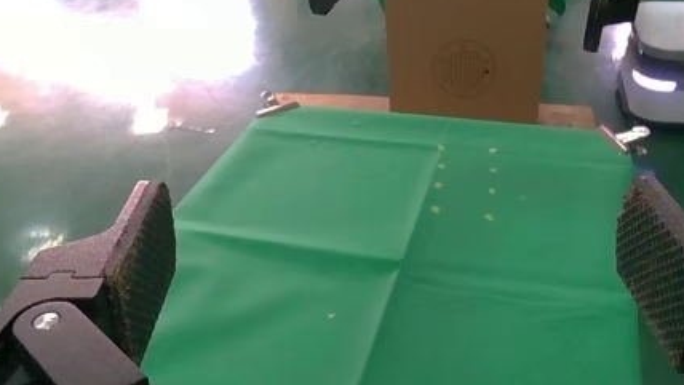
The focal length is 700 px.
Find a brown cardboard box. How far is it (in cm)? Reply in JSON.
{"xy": [464, 0], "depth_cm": 170.0}
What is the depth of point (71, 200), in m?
2.231
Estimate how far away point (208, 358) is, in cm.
71.4
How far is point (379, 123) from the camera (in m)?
1.102
